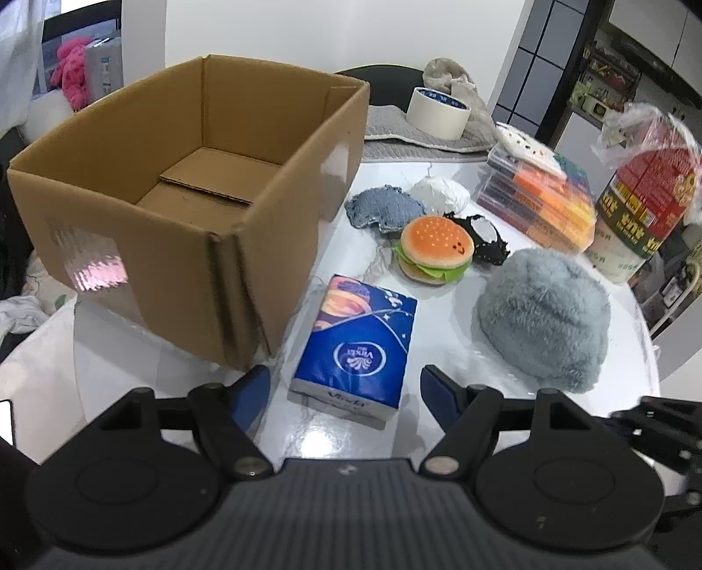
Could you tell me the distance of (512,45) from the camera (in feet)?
1.999

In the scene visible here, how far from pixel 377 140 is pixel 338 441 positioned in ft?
1.051

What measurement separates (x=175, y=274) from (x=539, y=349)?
182 mm

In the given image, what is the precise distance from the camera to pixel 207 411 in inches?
3.15

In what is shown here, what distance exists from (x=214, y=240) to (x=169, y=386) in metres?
0.105

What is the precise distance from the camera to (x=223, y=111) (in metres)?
0.251

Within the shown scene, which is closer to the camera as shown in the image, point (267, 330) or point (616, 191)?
point (267, 330)

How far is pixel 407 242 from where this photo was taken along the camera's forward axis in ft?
0.690

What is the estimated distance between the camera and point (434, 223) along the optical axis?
0.220 m

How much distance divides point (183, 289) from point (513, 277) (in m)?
0.171

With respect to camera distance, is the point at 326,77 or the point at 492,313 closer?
the point at 492,313

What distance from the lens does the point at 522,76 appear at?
174.9 cm

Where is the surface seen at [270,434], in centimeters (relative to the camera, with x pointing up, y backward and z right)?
(-6.8, -14.4, -3.6)

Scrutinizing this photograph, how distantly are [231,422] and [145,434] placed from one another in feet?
0.076

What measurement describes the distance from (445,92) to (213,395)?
0.828m

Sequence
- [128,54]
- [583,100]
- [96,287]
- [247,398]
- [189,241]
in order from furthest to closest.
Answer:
[583,100] > [128,54] > [96,287] > [247,398] > [189,241]

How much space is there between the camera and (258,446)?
13.9 cm

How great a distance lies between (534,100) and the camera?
5.968 ft

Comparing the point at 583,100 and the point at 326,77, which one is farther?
the point at 583,100

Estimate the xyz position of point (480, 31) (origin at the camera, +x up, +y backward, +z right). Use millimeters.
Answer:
(679, -585, 349)

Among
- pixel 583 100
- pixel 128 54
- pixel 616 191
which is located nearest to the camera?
pixel 616 191

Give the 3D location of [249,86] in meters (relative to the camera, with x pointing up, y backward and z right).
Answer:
(0.178, -0.232, -0.083)

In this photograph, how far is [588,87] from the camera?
53.17 inches
